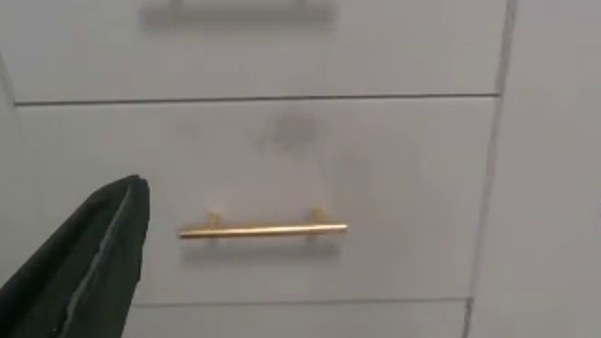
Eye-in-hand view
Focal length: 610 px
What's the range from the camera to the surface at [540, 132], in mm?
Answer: It's roughly 537 millimetres from the lens.
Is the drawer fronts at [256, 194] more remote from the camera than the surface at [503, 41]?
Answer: yes
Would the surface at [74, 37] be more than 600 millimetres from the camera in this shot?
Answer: no
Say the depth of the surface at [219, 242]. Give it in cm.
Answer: I'd estimate 60.6 centimetres.
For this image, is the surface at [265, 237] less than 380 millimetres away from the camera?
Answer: no
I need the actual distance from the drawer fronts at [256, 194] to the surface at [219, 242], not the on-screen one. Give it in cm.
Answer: Approximately 7.0 centimetres.
